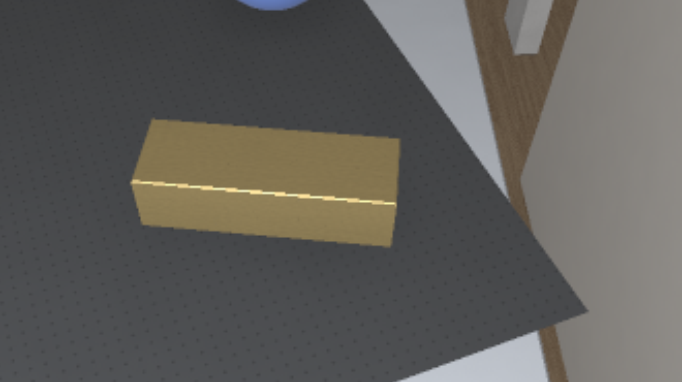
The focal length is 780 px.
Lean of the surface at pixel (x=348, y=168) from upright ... 90 degrees
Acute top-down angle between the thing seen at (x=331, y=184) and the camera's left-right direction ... 5 degrees
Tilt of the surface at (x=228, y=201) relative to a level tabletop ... 89 degrees
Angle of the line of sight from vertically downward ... 41 degrees
